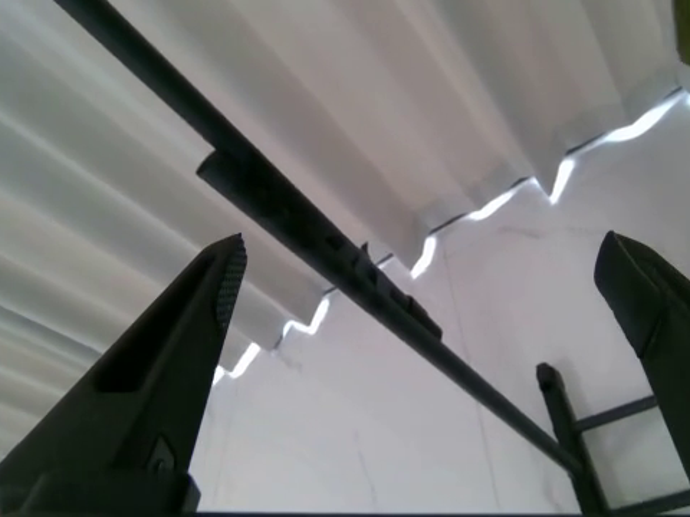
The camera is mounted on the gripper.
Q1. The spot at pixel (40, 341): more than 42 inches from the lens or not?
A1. yes

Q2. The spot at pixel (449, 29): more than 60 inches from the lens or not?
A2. no

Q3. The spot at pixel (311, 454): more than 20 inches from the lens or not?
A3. yes

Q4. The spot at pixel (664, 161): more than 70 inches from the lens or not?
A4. no

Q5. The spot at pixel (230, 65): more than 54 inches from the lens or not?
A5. no

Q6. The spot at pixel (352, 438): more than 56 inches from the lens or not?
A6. no

